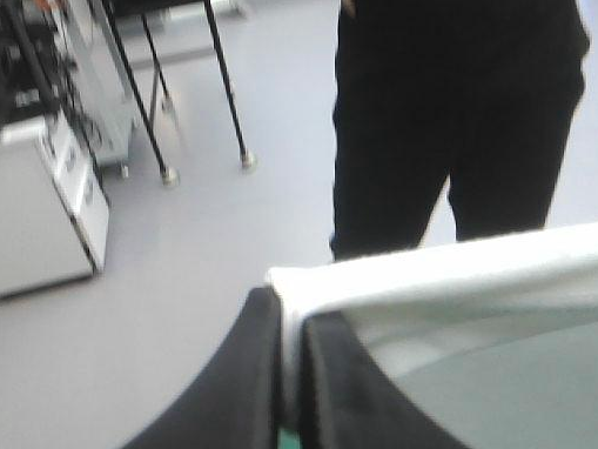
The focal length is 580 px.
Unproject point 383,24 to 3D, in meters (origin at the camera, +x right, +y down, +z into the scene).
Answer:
(0.105, -0.248, 0.705)

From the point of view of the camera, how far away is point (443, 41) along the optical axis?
0.698m

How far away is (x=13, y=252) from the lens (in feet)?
6.239

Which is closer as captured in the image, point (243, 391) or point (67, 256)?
point (243, 391)

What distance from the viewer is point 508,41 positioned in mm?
705

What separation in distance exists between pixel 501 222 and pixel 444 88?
0.268 metres

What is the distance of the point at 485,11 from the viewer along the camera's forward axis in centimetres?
67.1

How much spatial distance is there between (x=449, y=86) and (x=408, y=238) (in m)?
0.284

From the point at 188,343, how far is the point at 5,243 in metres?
0.746

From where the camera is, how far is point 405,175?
84.2 centimetres

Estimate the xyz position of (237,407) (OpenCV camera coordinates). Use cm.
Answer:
(-0.8, 2.3, 7.7)

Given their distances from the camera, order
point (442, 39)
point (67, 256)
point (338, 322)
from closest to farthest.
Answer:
point (338, 322) → point (442, 39) → point (67, 256)

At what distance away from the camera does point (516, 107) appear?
2.502ft

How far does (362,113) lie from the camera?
31.31 inches

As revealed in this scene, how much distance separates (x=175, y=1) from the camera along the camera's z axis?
2.167 m

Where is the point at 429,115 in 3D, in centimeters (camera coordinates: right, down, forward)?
(17.4, -14.6, 77.1)

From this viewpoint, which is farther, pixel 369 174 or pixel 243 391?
pixel 369 174

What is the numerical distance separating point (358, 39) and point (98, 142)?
6.588 ft

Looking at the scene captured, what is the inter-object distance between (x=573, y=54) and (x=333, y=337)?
2.542 feet

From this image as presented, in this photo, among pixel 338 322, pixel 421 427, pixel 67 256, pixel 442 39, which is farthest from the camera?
pixel 67 256

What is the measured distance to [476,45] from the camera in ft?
2.296

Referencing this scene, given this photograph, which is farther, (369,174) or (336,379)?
(369,174)

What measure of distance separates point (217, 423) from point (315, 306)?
0.037 metres
